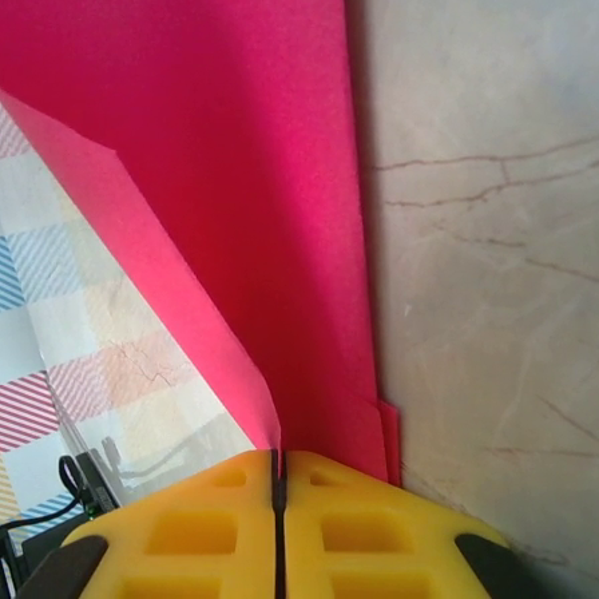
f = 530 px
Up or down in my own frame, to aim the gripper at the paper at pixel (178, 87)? up
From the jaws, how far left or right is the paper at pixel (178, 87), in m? 0.015 to the left
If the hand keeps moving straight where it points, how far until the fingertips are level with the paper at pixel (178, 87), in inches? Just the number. 0.4
